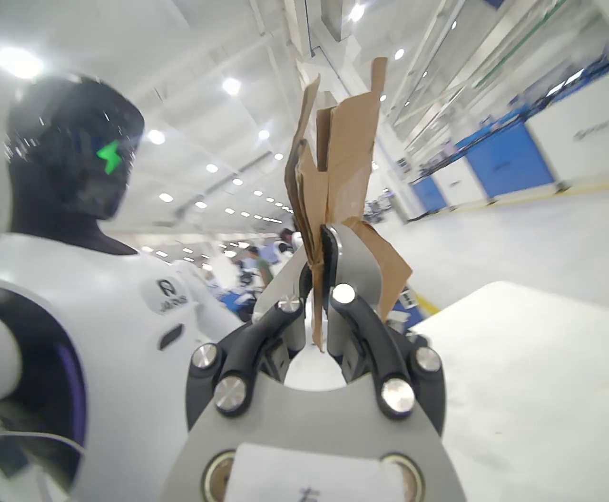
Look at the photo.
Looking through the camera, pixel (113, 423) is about 25 cm away.
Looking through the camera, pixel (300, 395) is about 6 cm away.
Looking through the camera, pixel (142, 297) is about 31 cm away.
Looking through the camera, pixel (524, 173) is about 324 cm away.
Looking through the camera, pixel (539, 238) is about 221 cm away.
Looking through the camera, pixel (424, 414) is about 5 cm away.
